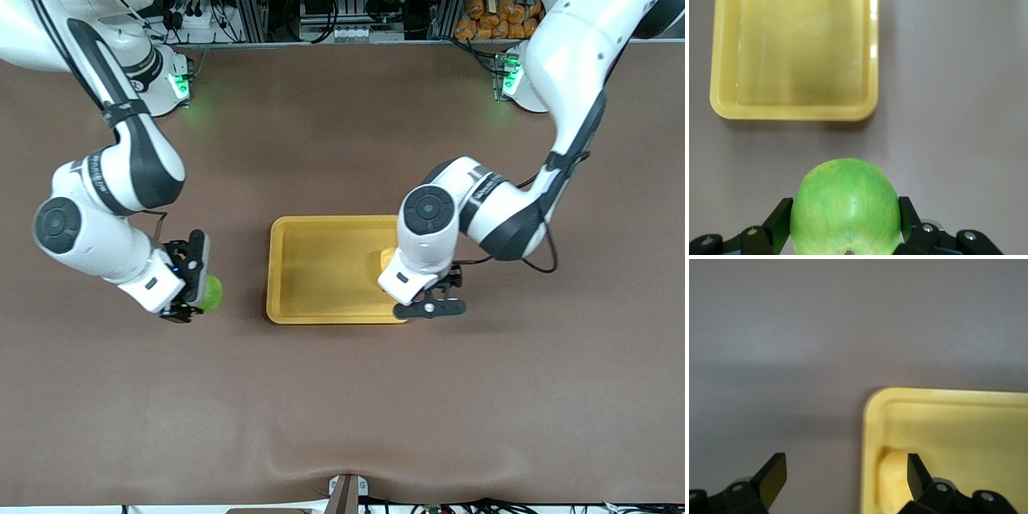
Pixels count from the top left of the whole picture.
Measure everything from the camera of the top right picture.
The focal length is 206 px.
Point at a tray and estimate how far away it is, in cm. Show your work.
Location: (795, 109)
Edges: (712, 60), (878, 60)
Apparent span = 878 - 712 = 166 px
Actual span ≈ 26.2 cm
Distance from the camera = focal length · actual span / apparent span = 206 · 26.2 / 166 = 32.5 cm
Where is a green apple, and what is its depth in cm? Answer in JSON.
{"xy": [845, 204], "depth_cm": 12.1}
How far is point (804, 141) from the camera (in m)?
0.336
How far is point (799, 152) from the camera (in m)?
0.335
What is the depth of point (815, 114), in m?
0.307
